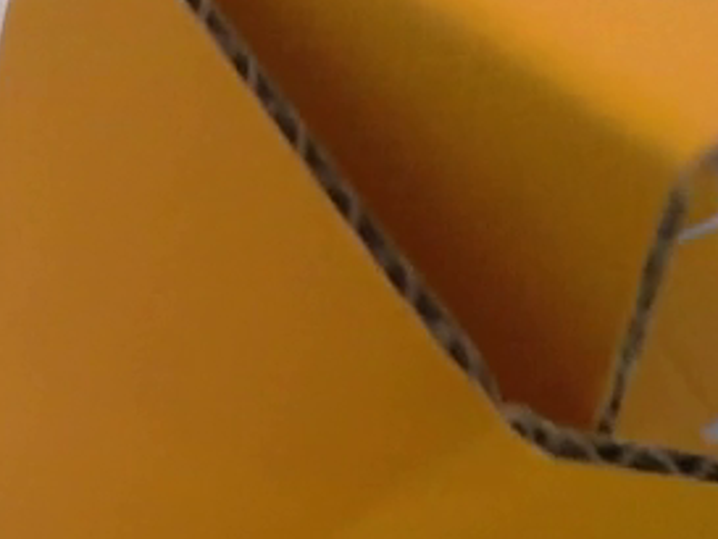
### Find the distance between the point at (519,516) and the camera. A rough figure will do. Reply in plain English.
As far as I can tell, the point at (519,516) is 6cm from the camera.

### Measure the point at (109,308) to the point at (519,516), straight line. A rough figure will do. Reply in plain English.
The distance from the point at (109,308) to the point at (519,516) is 3cm.

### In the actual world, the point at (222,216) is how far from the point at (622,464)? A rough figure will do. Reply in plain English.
The point at (622,464) lies at a distance from the point at (222,216) of about 3cm.

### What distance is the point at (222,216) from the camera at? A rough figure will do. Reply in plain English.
The point at (222,216) has a depth from the camera of 6cm.

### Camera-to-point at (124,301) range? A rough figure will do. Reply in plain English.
The camera sees the point at (124,301) at a depth of 7cm.

